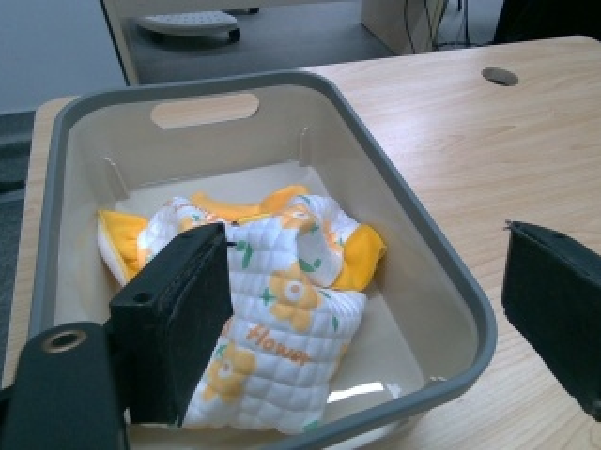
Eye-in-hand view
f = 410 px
Query: How far is pixel (132, 297) from me, looking through this camera? Use inches.
Result: 2.7 inches
Query: How far is pixel (153, 42) from me, looking through this camera? Use inches.
Result: 67.0 inches
Query: How far is pixel (558, 357) from me, looking through this camera? Use inches.
Result: 3.1 inches
Query: How far is pixel (119, 150) from me, looking through this camera? Use inches.
Result: 12.6 inches
